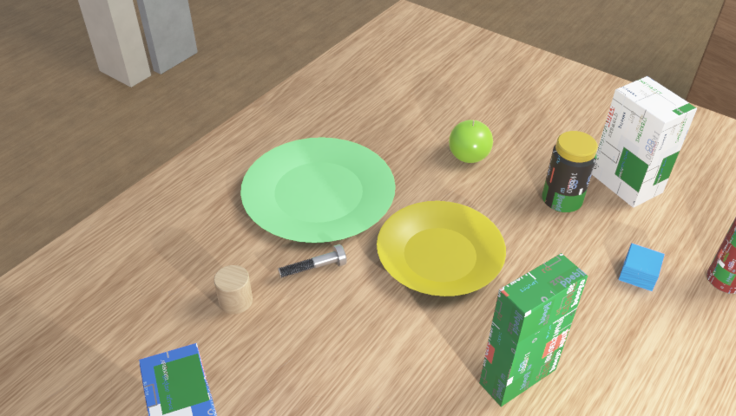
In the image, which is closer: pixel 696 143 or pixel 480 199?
pixel 480 199

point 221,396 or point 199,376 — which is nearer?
point 199,376

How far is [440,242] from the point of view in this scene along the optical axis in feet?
3.459

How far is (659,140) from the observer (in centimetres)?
102.0

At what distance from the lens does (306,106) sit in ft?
4.256

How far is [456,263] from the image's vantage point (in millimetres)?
1026

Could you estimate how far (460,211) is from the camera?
108.0 centimetres

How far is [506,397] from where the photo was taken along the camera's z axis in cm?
85.6

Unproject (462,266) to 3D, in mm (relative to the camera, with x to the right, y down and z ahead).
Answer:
(134, 84, 1021)

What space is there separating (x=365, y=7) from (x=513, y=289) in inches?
93.14

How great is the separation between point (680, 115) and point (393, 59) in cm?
58.2

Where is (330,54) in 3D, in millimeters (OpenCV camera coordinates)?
(-75, -306, 1420)

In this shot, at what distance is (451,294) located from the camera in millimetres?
961

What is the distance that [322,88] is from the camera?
52.59 inches

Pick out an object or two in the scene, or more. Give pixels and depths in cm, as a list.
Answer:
- plate (318,190): 113.3 cm
- box (530,328): 76.7 cm

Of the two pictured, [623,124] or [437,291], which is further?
[623,124]

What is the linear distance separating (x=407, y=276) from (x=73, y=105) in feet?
6.082

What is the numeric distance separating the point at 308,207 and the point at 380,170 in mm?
136
